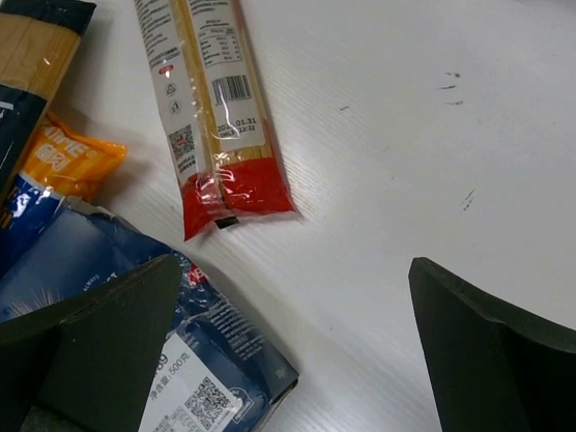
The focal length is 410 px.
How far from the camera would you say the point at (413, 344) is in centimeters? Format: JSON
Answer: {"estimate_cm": 29.0}
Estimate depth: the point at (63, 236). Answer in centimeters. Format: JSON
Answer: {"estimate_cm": 28.1}
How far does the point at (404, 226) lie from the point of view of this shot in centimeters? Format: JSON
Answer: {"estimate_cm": 29.9}
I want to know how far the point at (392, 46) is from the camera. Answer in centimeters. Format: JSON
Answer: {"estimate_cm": 31.4}
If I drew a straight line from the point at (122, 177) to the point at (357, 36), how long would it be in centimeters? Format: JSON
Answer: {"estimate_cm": 22.6}
